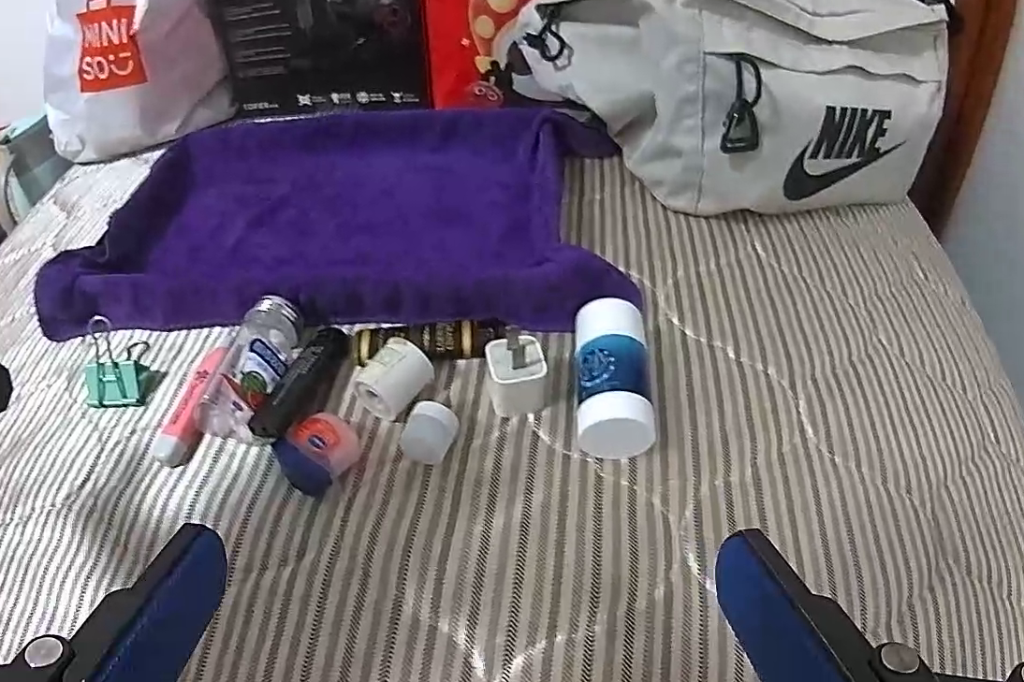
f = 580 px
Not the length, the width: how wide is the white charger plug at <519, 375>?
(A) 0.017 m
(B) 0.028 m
(B)
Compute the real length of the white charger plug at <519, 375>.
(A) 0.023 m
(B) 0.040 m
(B)
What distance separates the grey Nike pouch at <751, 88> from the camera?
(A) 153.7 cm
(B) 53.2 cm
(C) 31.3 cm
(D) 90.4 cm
(C)
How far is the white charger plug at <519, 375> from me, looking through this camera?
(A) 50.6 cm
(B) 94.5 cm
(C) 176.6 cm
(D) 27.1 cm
(D)
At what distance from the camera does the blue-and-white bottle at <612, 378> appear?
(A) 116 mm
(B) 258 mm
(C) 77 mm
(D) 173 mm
(B)
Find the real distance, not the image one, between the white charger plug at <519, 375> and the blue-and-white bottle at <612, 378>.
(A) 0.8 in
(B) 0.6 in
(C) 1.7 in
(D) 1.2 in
(C)
